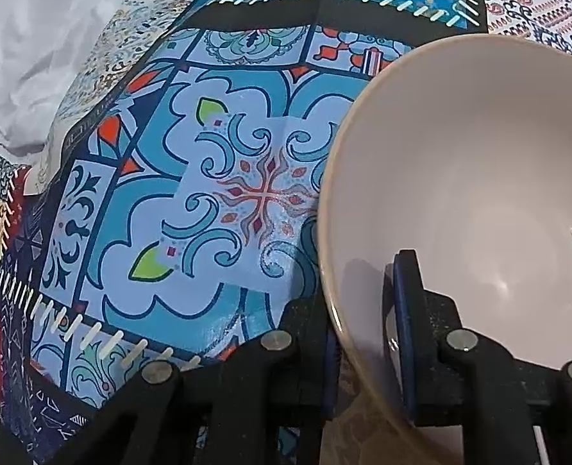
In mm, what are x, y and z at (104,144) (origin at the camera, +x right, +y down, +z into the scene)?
(-87, -37, 169)

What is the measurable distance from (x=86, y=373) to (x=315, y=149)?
5.14 inches

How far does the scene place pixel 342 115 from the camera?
163 mm

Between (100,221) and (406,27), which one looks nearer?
(100,221)

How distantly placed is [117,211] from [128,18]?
0.263 meters

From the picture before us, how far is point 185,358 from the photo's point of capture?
134mm

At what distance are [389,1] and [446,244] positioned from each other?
145mm

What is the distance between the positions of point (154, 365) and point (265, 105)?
4.97 inches

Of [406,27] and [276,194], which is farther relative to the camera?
[406,27]

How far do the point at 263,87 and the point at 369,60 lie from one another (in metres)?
0.053

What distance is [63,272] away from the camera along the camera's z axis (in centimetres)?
15.0

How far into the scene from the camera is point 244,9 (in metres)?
0.206

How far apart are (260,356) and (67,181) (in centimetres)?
13.7

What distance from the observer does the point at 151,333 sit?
0.137m

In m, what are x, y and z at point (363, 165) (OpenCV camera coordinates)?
(0.022, -0.019, 0.111)

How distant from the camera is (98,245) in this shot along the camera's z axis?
0.150m

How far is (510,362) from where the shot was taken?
0.066 metres

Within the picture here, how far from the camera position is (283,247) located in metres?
0.147

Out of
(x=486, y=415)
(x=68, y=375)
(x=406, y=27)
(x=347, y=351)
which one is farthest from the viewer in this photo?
(x=406, y=27)

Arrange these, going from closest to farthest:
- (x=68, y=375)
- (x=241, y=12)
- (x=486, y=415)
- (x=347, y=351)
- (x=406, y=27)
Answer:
(x=486, y=415) < (x=347, y=351) < (x=68, y=375) < (x=406, y=27) < (x=241, y=12)

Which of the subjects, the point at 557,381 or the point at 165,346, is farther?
the point at 165,346

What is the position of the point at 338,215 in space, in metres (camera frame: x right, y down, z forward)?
(0.014, -0.004, 0.101)

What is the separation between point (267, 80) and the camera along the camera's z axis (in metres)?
0.176
